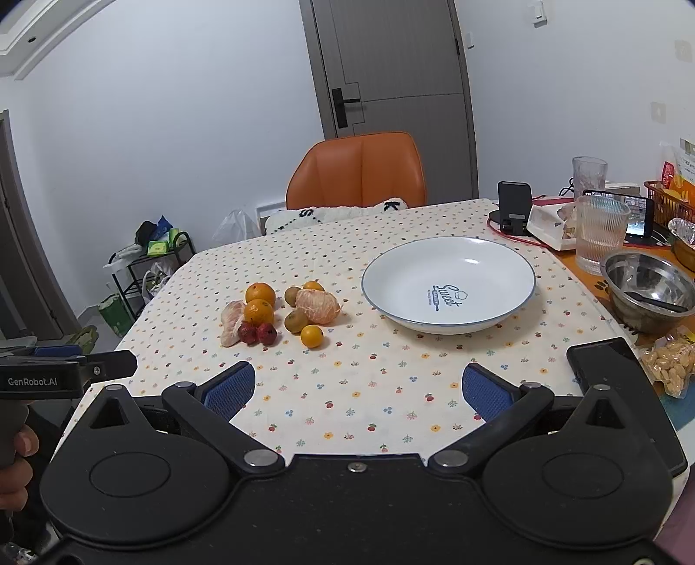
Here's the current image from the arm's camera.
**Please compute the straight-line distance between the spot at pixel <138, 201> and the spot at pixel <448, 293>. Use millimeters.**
2205 millimeters or so.

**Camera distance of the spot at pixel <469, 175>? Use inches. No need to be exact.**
It's 73 inches away.

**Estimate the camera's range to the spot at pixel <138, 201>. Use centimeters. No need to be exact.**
The depth is 179 centimeters.

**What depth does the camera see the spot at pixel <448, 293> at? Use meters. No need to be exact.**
0.39 meters or so.

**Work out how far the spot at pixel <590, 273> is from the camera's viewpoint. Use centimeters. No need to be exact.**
It's roughly 38 centimeters from the lens.

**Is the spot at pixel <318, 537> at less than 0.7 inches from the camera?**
no

